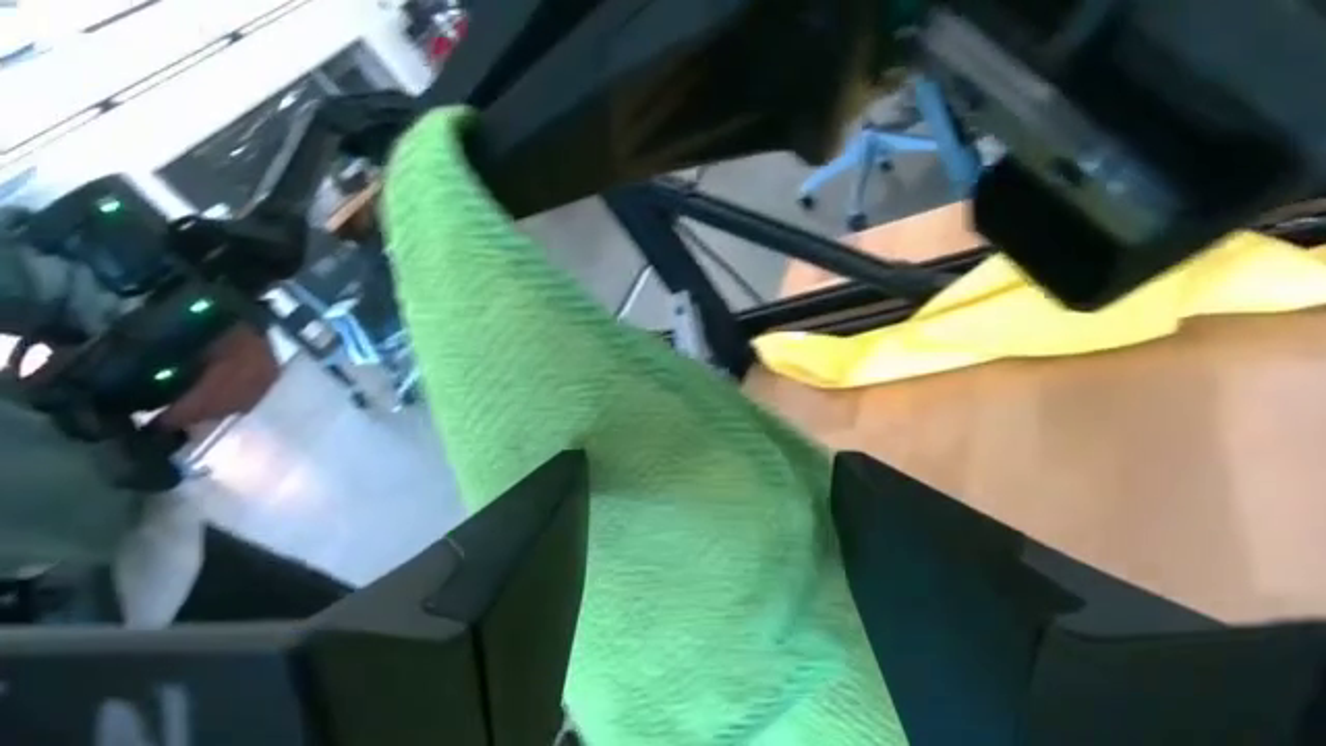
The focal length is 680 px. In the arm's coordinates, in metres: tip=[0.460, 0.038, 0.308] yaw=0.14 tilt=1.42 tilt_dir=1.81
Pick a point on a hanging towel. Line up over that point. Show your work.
Hanging towel: at (684, 498)
Spot straight below the gripper: (723, 483)
Error right in the picture ≈ -0.006 m
Error up in the picture ≈ -0.003 m
Picture right, in the arm's axes = (cos(yaw), sin(yaw)) = (cos(0.14), sin(0.14)) = (0.990, 0.140)
Picture up, in the arm's axes = (-sin(yaw), cos(yaw)) = (-0.140, 0.990)
Move = error right * picture right + error up * picture up = -0.006 * (0.990, 0.140) + (-0.003) * (-0.140, 0.990) = (-0.006, -0.004) m
Goal = tip + move = (0.460, 0.038) + (-0.006, -0.004) = (0.454, 0.034) m
Distance to move = sqrt((-0.006)^2 + (-0.004)^2) = 0.007 m
Lined up already (within 0.02 m)? 0.007 < 0.02, so yes
